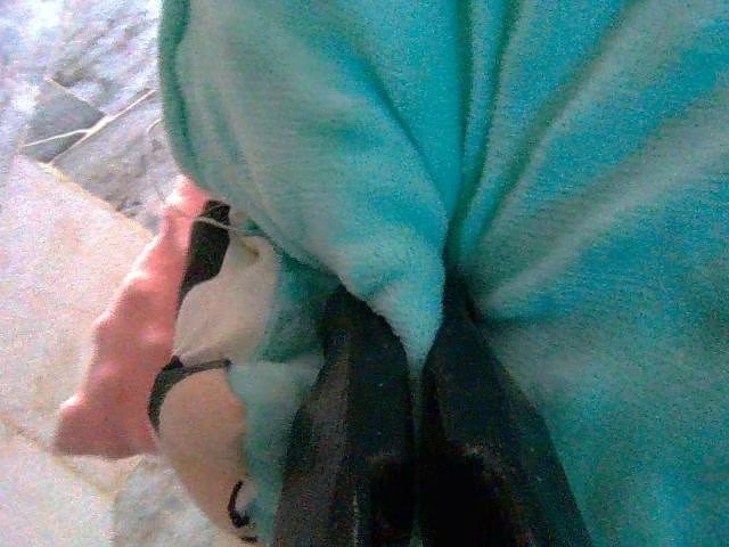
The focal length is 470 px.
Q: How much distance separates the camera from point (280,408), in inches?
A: About 3.3 inches from the camera.
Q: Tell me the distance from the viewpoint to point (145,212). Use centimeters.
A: The camera is 53.1 centimeters from point (145,212).
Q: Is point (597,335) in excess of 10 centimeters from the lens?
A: no
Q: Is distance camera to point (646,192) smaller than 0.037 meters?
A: no
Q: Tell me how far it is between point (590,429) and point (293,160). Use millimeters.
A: About 64 millimeters.
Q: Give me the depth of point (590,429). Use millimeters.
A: It's 75 millimeters away.
